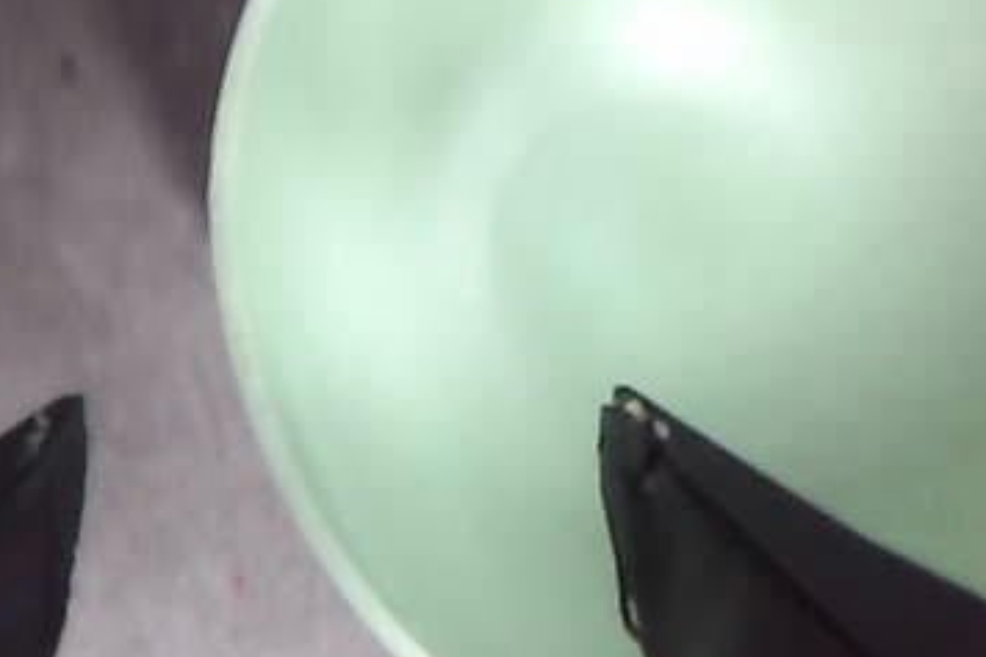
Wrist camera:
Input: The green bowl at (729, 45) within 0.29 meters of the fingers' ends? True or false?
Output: true
